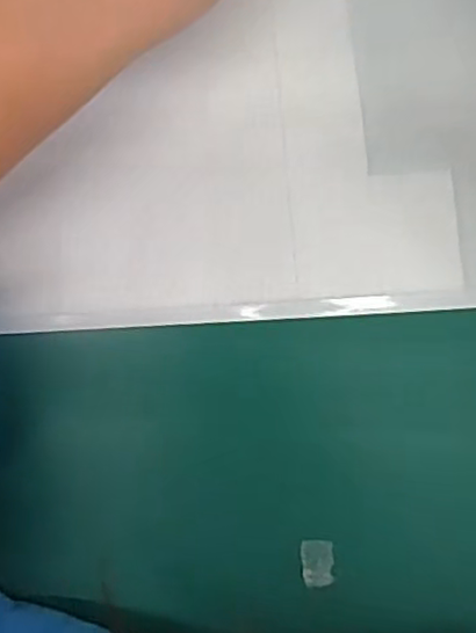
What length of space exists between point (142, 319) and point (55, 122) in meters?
0.100

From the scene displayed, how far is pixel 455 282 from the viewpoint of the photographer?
11.04 inches

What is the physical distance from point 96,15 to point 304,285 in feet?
0.418

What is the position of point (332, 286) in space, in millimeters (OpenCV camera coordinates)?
(34, -12, 276)

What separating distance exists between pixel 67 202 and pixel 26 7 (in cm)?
10.1

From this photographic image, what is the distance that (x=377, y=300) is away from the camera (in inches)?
10.99

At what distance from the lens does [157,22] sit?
20.8 cm

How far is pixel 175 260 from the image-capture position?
281mm

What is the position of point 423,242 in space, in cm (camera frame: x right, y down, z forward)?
(6.7, -2.9, 27.8)

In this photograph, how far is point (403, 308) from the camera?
280mm

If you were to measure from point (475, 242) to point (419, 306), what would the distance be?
32 millimetres

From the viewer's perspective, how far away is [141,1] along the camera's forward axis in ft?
0.654

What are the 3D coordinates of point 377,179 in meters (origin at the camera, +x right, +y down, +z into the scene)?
(0.051, -0.053, 0.277)

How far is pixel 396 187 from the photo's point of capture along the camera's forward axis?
0.911 feet

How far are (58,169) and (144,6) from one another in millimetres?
91

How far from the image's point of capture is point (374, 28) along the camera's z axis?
28.3 cm

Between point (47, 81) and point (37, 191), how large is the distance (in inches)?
3.44

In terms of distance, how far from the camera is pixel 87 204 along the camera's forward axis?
0.276 meters
